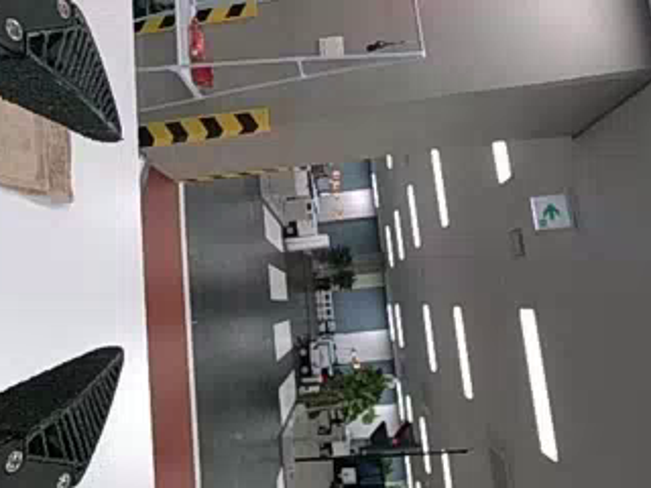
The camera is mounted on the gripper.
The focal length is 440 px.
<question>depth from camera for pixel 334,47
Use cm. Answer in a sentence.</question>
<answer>The camera is separated from pixel 334,47 by 227.9 cm.</answer>
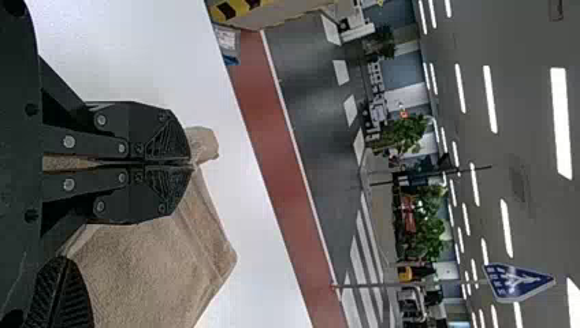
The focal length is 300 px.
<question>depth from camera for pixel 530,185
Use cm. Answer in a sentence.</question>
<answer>The camera is separated from pixel 530,185 by 440.0 cm.</answer>
